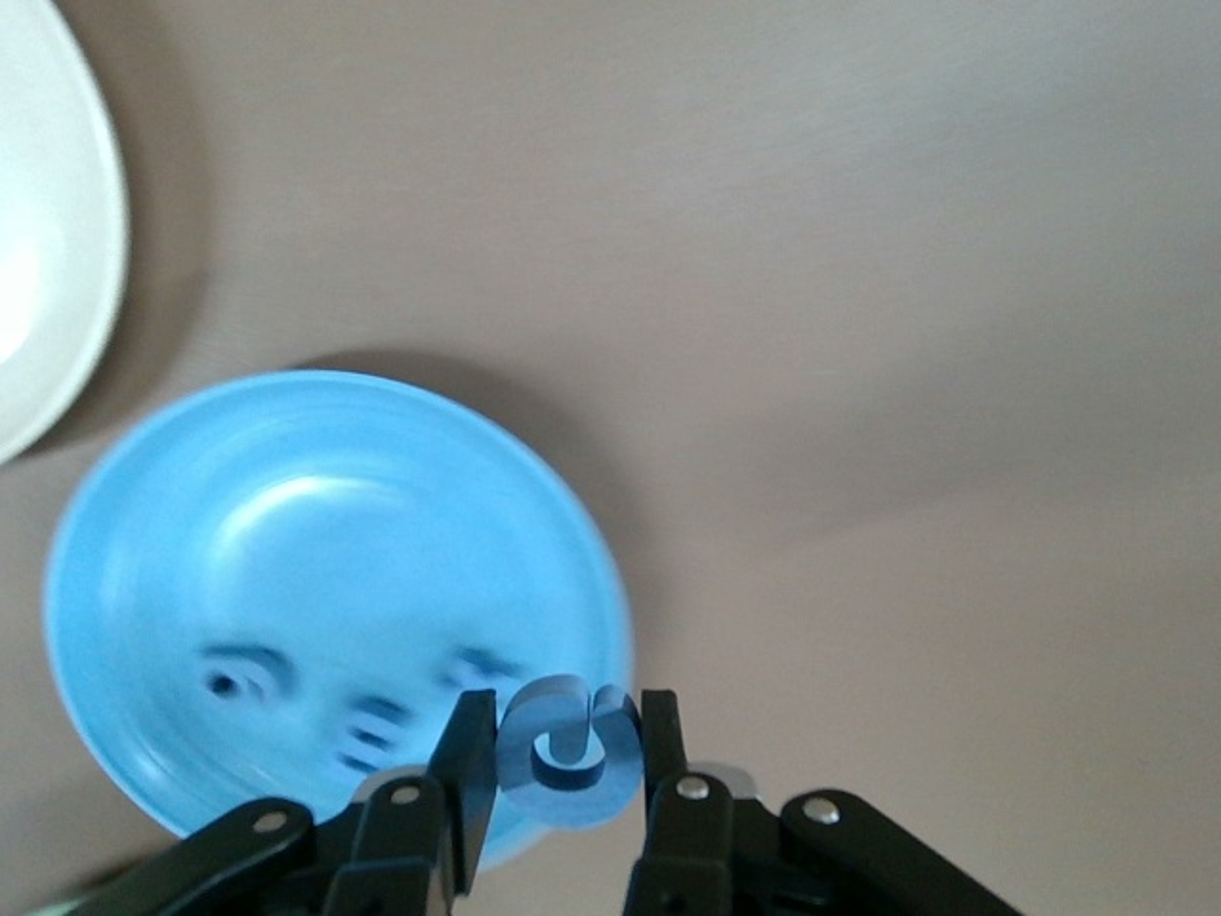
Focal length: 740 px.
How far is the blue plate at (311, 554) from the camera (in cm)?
26.3
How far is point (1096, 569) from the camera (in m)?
0.285
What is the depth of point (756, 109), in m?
0.240
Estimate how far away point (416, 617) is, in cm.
27.5
